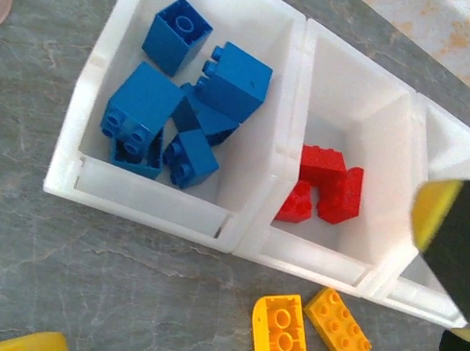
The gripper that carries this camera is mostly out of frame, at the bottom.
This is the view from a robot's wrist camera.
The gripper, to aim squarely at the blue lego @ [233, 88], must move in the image up.
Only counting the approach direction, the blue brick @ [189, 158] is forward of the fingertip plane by 171 mm.
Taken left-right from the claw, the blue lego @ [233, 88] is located 13 mm to the left.
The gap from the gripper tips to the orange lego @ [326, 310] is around 220 mm.
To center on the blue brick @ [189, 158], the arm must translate left.
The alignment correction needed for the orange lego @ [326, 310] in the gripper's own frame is 60 mm to the right and 130 mm down.
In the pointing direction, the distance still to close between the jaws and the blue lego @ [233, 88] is 191 mm.
